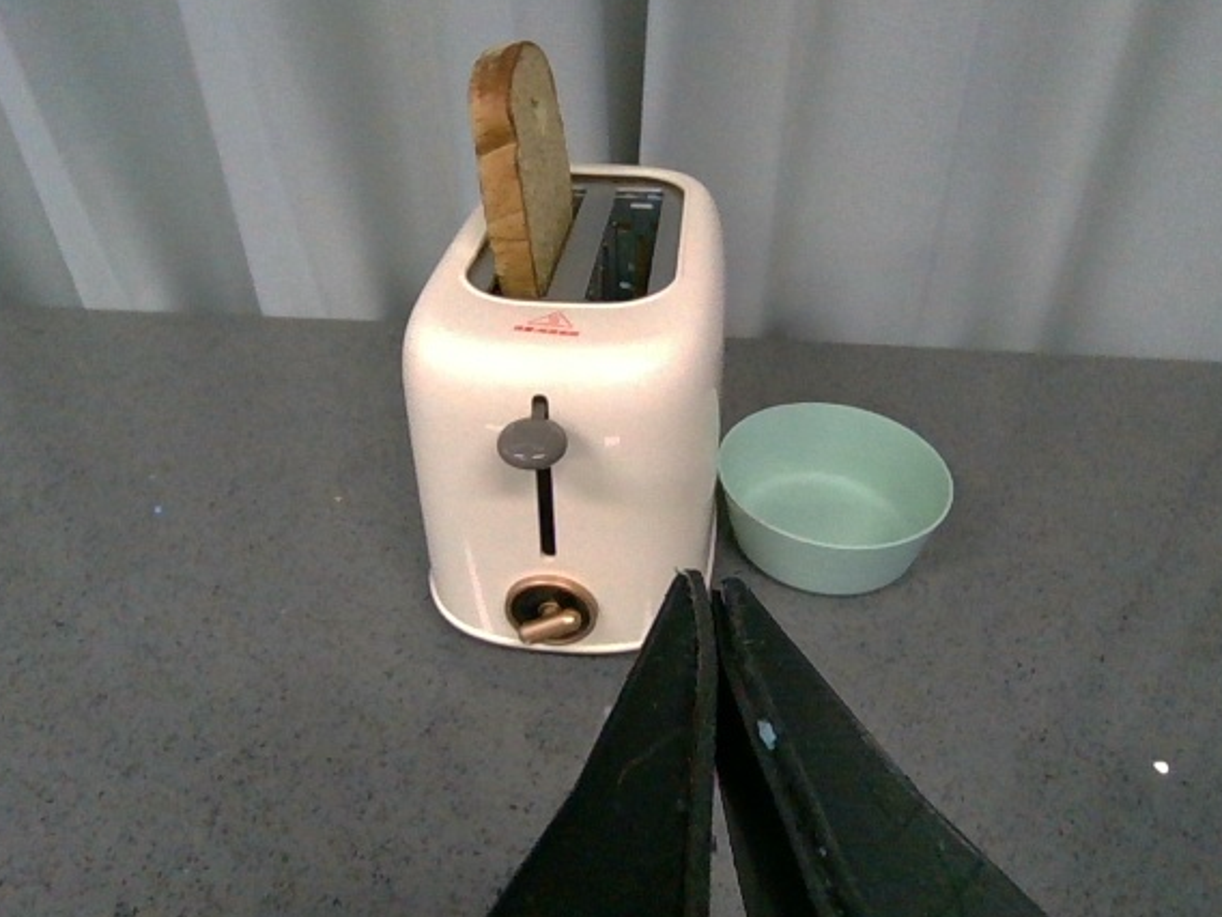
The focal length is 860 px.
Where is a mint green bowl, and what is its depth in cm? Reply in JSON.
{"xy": [837, 494], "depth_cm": 49.7}
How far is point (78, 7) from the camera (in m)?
0.551
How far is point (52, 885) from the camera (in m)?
0.305
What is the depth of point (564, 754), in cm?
35.3
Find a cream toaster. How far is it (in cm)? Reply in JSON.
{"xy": [562, 412], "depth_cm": 30.3}
